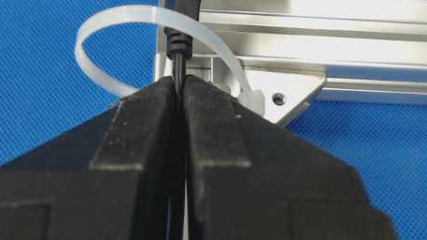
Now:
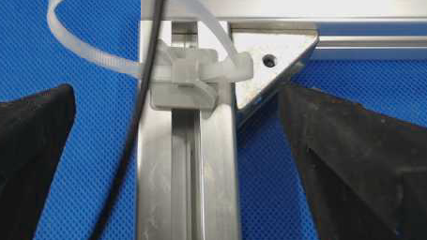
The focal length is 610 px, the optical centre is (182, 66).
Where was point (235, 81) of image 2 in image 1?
hidden
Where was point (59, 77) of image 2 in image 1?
[70, 103]
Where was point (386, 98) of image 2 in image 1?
[387, 141]
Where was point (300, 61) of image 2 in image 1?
[307, 101]
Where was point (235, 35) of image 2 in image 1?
[247, 72]
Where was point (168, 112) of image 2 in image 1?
hidden
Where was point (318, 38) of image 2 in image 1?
[326, 80]
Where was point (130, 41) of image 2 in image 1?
[146, 73]
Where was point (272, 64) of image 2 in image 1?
[281, 102]
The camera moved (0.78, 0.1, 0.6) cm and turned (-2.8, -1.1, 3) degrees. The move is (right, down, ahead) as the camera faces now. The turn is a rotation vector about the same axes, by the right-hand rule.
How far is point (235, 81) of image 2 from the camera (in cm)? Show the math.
In image 1: hidden, so can't triangulate
Depth ≈ 17.7 cm
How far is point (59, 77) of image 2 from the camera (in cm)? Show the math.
In image 1: (70, 103)
Lens distortion: small
Corrected for the turn = (70, 103) rotated by (2.8, 1.1, -3) degrees = (84, 79)
Disparity in x = 84 - 59 = 25 px
Pixels from centre = 84 - 182 = -98 px
Depth = (focal length * move right - pixels from centre * move ahead) / disparity = (610 * 0.78 - (-98) * 0.6) / 25 = (475.8 - (-58.8)) / 25 = 534.6 / 25 = 21.4 cm
